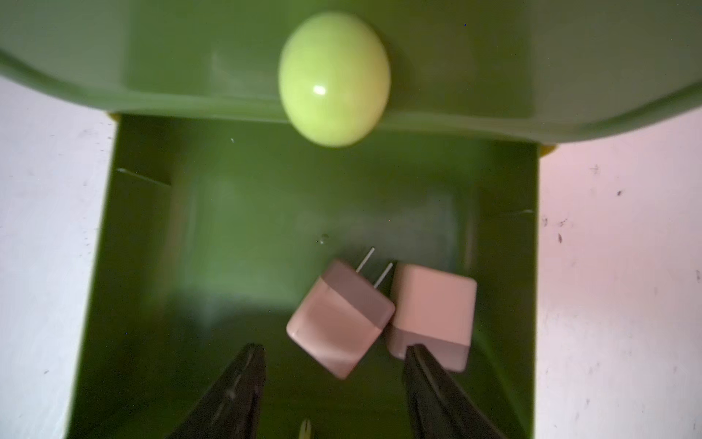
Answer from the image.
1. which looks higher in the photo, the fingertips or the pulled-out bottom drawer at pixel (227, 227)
the pulled-out bottom drawer at pixel (227, 227)
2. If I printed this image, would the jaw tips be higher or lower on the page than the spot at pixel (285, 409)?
higher
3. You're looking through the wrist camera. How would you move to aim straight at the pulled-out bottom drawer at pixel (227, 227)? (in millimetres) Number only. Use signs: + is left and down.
(+73, -15)
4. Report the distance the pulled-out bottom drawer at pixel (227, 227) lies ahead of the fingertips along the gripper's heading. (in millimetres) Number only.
72
